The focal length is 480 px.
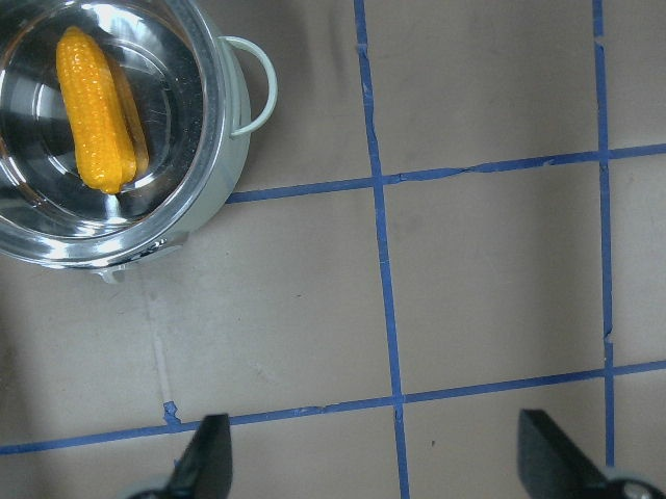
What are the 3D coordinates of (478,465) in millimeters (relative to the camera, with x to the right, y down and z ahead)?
(158, 249, 545)

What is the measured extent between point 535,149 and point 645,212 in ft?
0.465

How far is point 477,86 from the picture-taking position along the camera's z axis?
1.589 ft

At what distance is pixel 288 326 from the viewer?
1.678 feet

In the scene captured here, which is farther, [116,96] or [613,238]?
[613,238]

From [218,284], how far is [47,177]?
7.24 inches

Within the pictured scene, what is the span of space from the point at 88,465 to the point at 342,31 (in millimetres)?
531

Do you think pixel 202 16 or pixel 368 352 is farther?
pixel 368 352

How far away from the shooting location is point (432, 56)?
0.478 meters

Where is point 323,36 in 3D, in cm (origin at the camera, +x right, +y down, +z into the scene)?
(-1.6, -20.5, 47.1)

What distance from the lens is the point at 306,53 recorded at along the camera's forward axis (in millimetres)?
472

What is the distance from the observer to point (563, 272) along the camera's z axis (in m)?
0.518

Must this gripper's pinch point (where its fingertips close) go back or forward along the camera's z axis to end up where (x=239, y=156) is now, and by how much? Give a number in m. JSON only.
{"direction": "forward", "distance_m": 0.244}

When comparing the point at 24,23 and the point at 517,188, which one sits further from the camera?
the point at 517,188

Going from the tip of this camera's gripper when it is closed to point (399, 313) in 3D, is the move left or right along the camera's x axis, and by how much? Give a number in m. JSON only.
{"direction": "right", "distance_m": 0.053}

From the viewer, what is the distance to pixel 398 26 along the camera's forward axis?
0.473 m

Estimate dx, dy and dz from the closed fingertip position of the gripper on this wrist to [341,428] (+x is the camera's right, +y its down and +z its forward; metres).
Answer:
(-0.008, 0.142, 0.372)

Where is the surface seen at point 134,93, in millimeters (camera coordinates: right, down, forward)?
(-186, -139, 436)

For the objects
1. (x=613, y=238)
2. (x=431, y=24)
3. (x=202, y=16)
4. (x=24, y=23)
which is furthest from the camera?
(x=613, y=238)

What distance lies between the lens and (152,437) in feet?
1.712

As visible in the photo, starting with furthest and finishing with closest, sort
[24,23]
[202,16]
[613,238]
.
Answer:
1. [613,238]
2. [24,23]
3. [202,16]

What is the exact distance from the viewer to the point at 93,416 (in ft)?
1.690

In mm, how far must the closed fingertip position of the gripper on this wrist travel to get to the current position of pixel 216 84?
268

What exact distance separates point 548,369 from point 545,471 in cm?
45.1

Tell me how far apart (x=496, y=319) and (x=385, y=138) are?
0.229m

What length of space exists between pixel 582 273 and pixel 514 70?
22.7 cm

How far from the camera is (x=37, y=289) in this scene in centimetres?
49.2
